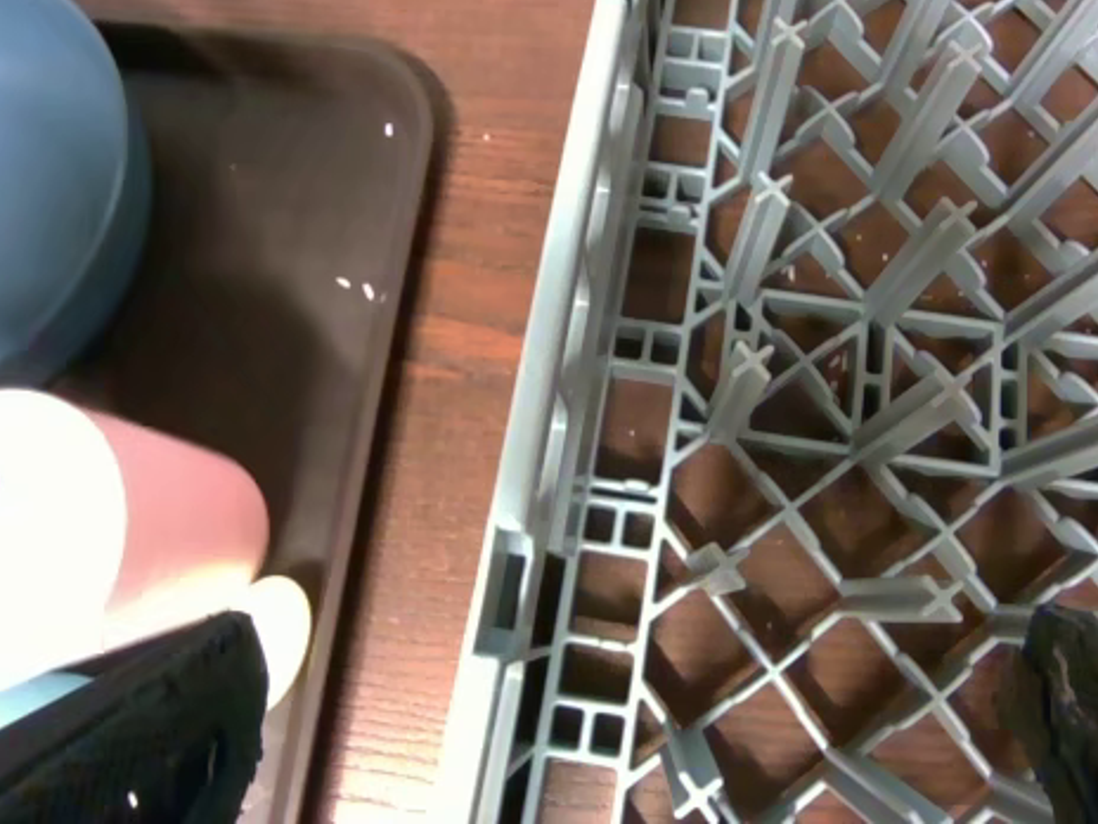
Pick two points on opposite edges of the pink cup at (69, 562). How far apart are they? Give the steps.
True size: about 6.4 cm
Opposite edges: (43, 670), (105, 415)
Size in the image = sqrt((105 - 43)^2 + (670 - 415)^2) = 262 px
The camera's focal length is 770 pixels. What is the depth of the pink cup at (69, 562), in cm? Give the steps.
Depth = focal length * true size / size in the image = 770 * 6.4 / 262 = 18.8 cm
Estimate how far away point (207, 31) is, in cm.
33.0
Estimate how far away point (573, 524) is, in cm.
25.5
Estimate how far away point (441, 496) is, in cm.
28.7
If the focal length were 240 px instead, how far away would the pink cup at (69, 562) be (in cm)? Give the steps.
Depth = focal length * true size / size in the image = 240 * 6.4 / 262 = 5.9 cm
